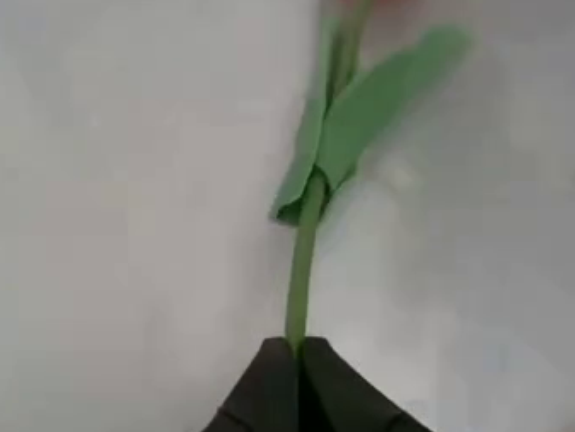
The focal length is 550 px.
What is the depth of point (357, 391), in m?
0.08
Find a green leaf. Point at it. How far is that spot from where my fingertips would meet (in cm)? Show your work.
Where the fingertips would meet: at (299, 364), depth ≈ 10.9 cm
Green leaf: at (405, 75), depth ≈ 16.6 cm
Forward = object depth − fingertip depth = 16.6 − 10.9 = 5.7 cm
Right of the fingertips ≈ 3.7 cm
Down from the fingertips ≈ -7.7 cm
Straight-line distance = √(forward² + right² + down²) = √(5.7² + 3.7² + (-7.7)²) = 10.3 cm
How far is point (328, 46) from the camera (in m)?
0.17
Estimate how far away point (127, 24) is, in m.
0.17
